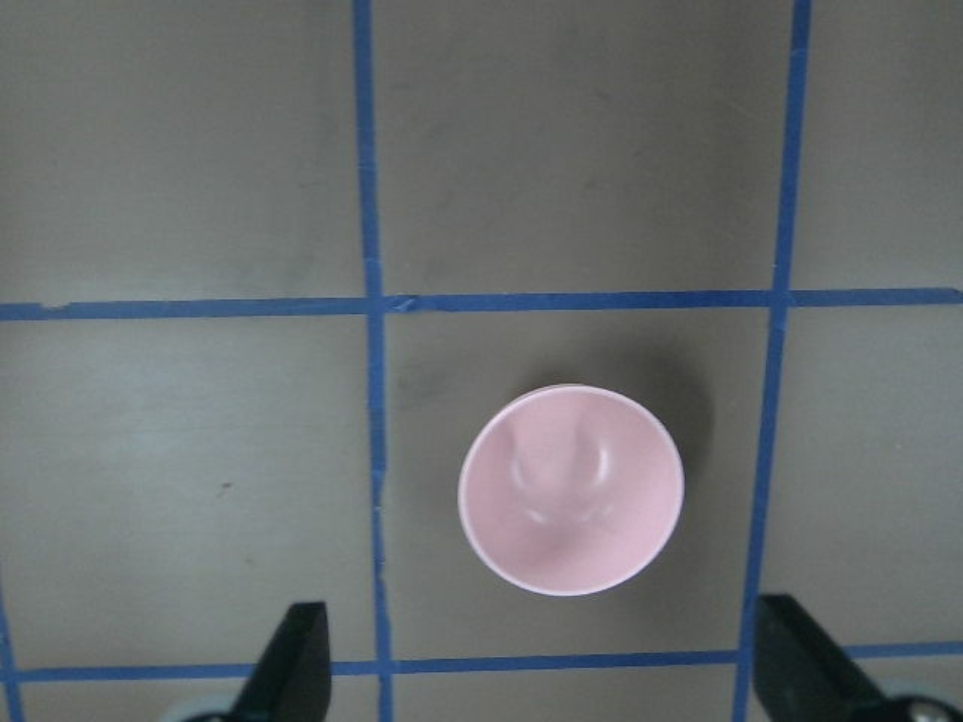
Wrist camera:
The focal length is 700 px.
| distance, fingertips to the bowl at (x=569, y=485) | 27.3 centimeters |
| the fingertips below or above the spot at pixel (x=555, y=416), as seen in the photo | below |
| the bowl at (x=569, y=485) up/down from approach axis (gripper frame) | 4.5 centimeters down |
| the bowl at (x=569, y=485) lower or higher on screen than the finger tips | higher |
